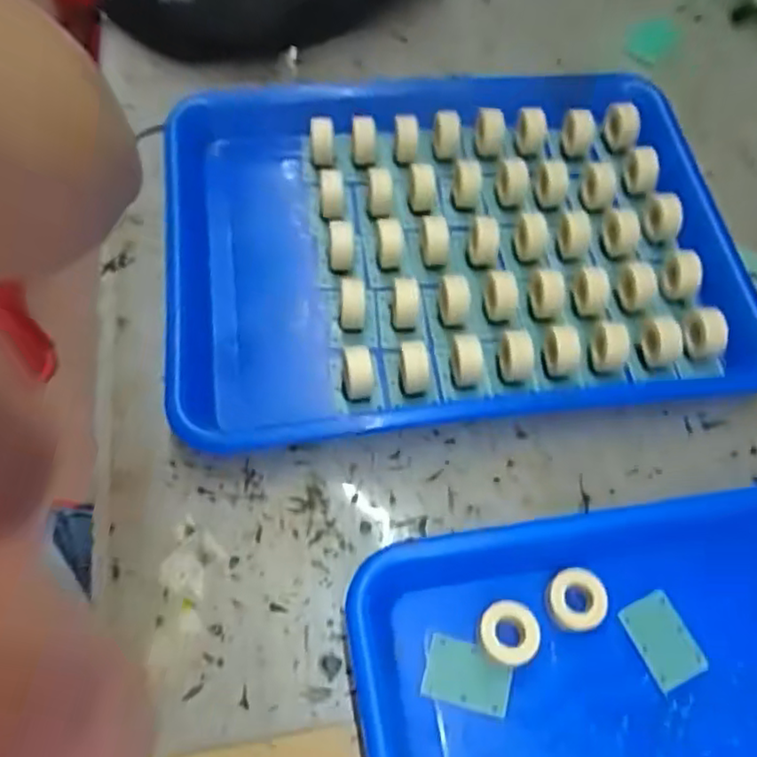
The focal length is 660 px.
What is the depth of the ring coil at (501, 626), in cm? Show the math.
Edge pixels: (510, 600), (510, 669)
Physical size ≈ 3.2 cm
Size in pixels = 669 - 600 = 69 px
Depth = focal length * physical size / size in pixels = 660 * 3.2 / 69 = 30.6 cm
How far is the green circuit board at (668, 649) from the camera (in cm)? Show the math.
Edge pixels: (638, 599), (689, 683)
Physical size ≈ 4.7 cm
Size in pixels = sqrt((689 - 638)^2 + (683 - 599)^2) = 98 px
Depth = focal length * physical size / size in pixels = 660 * 4.7 / 98 = 31.7 cm
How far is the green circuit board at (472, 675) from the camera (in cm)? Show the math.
Edge pixels: (424, 665), (511, 686)
Physical size ≈ 4.1 cm
Size in pixels = sqrt((511 - 424)^2 + (686 - 665)^2) = 89 px
Depth = focal length * physical size / size in pixels = 660 * 4.1 / 89 = 30.4 cm
